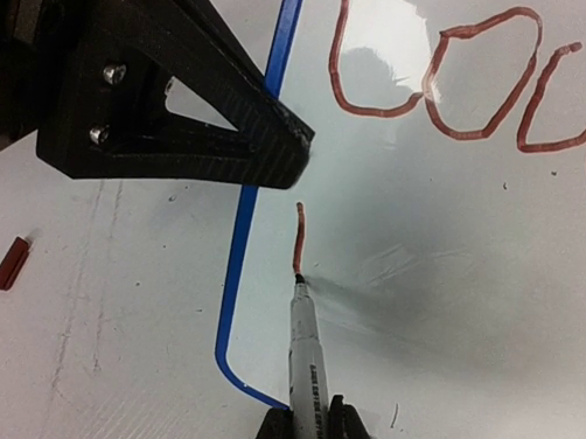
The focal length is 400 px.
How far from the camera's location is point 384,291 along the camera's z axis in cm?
13.3

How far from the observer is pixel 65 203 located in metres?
0.268

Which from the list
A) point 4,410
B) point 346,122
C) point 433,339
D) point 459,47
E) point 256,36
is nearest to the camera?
point 459,47

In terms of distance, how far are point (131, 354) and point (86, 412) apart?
0.152 ft

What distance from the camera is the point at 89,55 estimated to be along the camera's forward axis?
9.5cm

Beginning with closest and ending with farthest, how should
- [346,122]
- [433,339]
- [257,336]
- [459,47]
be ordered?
1. [459,47]
2. [346,122]
3. [433,339]
4. [257,336]

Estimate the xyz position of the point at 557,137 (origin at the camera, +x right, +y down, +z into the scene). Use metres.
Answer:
(0.071, -0.023, 0.091)

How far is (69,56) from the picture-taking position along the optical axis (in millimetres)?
95

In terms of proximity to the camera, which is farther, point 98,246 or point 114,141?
point 98,246

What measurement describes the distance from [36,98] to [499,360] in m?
0.175

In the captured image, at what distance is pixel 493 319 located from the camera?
0.121m

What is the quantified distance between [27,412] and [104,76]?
0.216 meters

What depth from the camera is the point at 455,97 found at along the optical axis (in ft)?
0.324

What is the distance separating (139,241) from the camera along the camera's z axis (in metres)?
0.253

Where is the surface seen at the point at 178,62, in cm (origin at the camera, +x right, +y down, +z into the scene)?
(-3.1, -4.2, 10.1)

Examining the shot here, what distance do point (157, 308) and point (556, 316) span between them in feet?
0.684

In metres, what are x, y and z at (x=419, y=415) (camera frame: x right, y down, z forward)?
(0.054, 0.084, 0.152)

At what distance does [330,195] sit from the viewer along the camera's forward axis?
12.6 centimetres

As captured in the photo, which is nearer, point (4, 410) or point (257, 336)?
point (257, 336)

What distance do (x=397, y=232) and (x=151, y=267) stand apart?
0.175 m

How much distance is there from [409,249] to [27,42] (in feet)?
0.405

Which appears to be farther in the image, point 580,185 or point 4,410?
point 4,410

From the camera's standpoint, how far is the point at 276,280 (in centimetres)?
14.9
